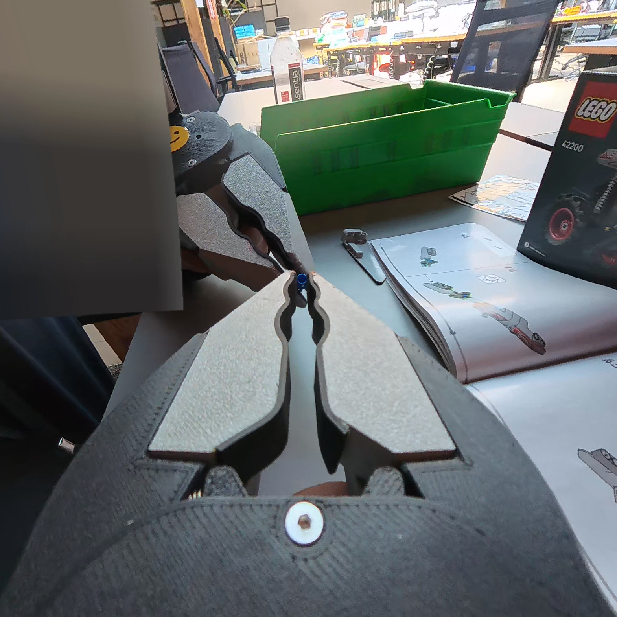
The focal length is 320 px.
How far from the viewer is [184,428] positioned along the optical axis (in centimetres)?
6.8

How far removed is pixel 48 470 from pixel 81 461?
25.1 cm

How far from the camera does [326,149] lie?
365mm

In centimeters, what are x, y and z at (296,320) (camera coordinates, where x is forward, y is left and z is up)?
(26.7, 1.0, -0.9)

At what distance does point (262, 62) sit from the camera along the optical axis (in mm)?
3280

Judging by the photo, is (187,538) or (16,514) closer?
(187,538)

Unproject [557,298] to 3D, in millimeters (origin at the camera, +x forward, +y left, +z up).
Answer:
(221, -171, 8)

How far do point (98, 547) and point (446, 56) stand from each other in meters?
4.245

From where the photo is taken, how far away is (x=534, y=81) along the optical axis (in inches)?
174.31

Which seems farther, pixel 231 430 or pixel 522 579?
pixel 231 430

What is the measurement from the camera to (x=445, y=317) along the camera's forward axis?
0.218m

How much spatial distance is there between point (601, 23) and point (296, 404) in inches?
248.25

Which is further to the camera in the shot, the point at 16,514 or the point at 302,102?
the point at 302,102

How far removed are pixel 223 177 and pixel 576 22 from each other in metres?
6.319

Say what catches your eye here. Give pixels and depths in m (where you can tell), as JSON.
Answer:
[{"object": "green bin", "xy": [375, 157], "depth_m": 0.382}, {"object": "small blue pin", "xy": [302, 279]}, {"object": "bottle", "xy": [287, 67], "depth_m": 0.670}, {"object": "booklet", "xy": [498, 295], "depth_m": 0.234}]

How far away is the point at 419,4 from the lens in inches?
178.97

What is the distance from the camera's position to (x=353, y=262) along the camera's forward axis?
0.327 metres

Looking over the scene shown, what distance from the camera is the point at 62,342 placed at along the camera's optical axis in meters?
0.267
